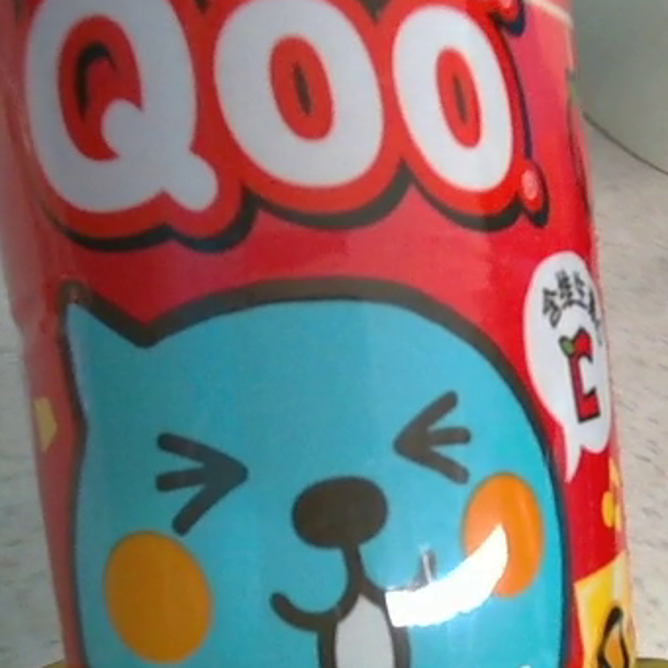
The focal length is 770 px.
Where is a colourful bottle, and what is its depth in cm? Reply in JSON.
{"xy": [288, 173], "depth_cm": 5.1}
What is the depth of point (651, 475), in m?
0.318
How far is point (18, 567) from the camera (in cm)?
19.2
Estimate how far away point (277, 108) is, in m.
0.051
